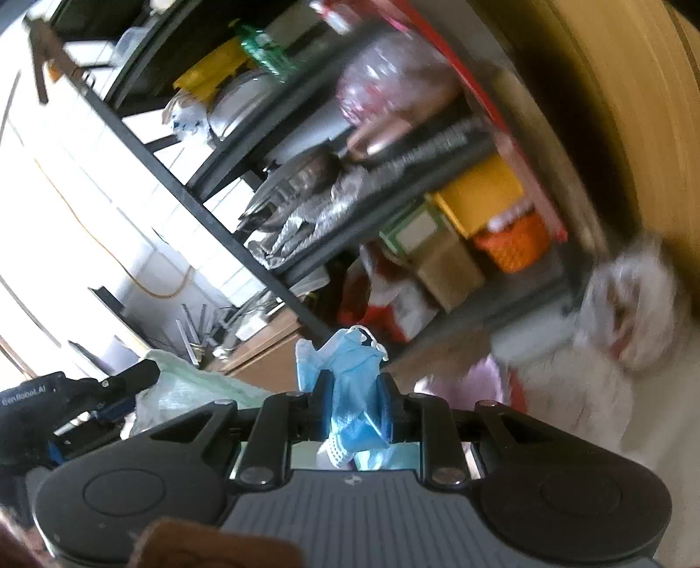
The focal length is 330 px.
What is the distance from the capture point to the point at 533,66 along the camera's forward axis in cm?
53.9

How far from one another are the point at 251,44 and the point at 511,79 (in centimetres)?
48.6

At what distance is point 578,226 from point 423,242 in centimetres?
35.0

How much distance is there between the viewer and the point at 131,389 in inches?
6.45

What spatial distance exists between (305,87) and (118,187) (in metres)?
0.832

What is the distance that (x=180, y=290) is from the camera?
3.734ft

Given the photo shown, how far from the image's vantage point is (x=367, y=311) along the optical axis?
0.718 m

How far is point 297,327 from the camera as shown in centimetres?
73.5

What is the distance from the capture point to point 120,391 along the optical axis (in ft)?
0.523

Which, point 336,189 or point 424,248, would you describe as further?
point 424,248

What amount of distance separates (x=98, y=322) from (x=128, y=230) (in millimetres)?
464

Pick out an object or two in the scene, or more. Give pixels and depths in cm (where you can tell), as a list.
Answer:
- towel (183, 388)
- crumpled blue face mask (350, 375)
- white plastic bag (630, 301): 43.4 cm
- purple cloth (476, 380): 34.6 cm

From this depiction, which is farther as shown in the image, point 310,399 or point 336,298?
point 336,298

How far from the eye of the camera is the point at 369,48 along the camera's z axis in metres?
0.377

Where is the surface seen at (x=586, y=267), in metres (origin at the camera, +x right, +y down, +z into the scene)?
(0.498, -0.078, 0.561)

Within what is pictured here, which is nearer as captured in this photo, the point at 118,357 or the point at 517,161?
the point at 517,161

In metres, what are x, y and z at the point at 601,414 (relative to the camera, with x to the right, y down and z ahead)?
(0.283, 0.126, 0.276)

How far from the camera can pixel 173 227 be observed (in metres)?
0.934
